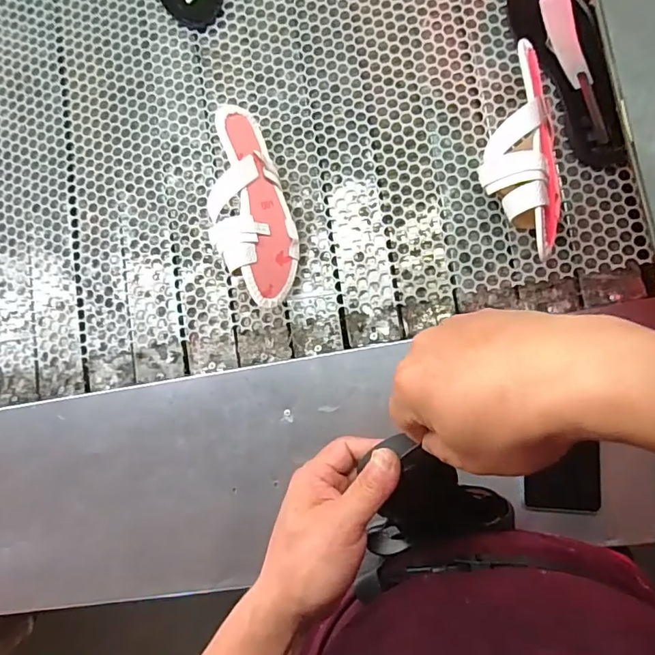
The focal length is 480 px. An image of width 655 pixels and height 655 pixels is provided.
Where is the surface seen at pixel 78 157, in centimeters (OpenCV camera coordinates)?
(-32.8, -22.4, 63.4)

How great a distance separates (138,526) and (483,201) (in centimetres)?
54.9

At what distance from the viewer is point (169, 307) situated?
59.7 cm

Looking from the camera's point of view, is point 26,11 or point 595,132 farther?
point 26,11

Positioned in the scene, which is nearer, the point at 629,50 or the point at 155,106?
the point at 629,50

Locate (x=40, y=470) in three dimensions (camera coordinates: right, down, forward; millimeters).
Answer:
(-345, 172, 577)

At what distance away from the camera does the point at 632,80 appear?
374 mm

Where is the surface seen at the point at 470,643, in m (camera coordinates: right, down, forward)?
(0.075, 0.166, 0.252)

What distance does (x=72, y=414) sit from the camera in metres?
0.576

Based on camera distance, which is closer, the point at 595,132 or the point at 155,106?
the point at 595,132

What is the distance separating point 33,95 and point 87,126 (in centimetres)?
9.3

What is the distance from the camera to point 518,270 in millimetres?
542

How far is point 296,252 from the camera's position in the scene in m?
0.556

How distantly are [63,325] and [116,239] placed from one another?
0.130 m

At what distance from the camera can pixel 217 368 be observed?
1.910ft

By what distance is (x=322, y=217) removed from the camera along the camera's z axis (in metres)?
0.582

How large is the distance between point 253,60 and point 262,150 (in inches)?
5.91

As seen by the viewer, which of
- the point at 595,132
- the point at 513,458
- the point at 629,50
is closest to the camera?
the point at 513,458

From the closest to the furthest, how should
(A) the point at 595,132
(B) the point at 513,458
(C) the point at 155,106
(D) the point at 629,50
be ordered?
(B) the point at 513,458
(D) the point at 629,50
(A) the point at 595,132
(C) the point at 155,106

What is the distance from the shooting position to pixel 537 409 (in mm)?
200

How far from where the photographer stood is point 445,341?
240 millimetres

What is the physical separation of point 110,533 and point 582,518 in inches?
20.60

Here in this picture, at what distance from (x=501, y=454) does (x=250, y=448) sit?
0.375 metres
